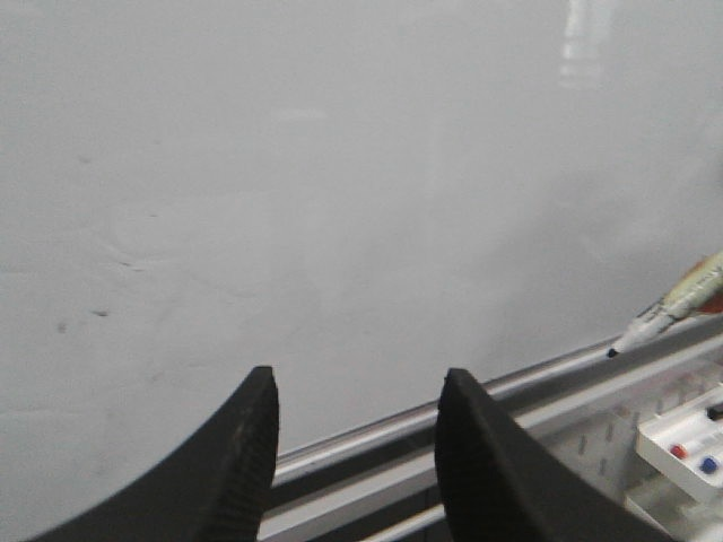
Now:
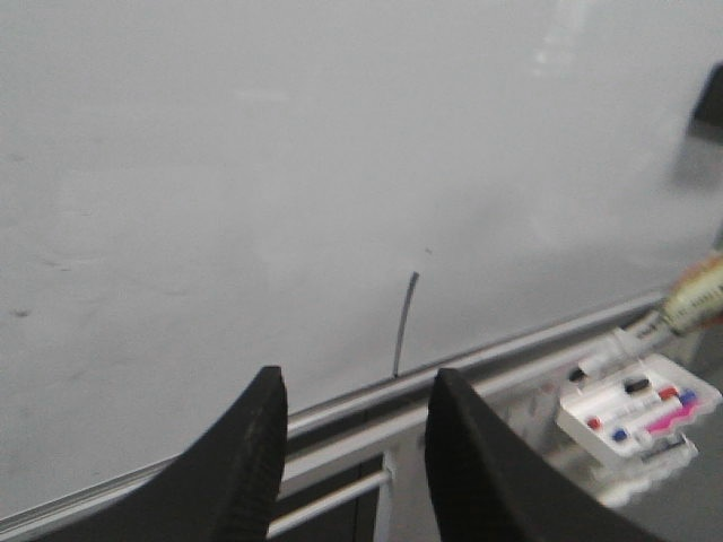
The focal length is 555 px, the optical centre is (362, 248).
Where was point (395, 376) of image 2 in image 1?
hidden
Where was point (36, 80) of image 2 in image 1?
[109, 86]
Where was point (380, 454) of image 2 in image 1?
hidden
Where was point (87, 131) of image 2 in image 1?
[156, 135]
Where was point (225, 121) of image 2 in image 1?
[284, 123]
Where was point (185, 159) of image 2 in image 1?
[247, 161]
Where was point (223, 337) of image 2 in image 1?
[284, 341]
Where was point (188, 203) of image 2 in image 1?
[249, 205]
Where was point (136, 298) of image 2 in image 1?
[201, 301]
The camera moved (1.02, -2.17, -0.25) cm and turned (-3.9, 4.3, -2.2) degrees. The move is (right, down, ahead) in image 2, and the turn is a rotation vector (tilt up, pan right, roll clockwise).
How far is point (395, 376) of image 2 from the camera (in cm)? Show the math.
Match in image 1: hidden, so can't triangulate
Depth by eye ≈ 43.4 cm
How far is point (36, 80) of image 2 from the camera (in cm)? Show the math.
Match in image 1: (109, 86)
Lens distortion: small
Corrected for the turn = (109, 86) rotated by (3.9, -4.3, 2.2) degrees = (58, 26)
Shift in y = 26 - 80 = -54 px
Pixels from centre = 26 - 248 = -222 px
Depth = (focal length × move down - pixels from centre × move ahead) / shift = (555 × (-2.17) - (-222) × (-0.25)) / (-54) = (-1204.35 - 55.5) / (-54) = -1259.85 / (-54) = 23.3 cm
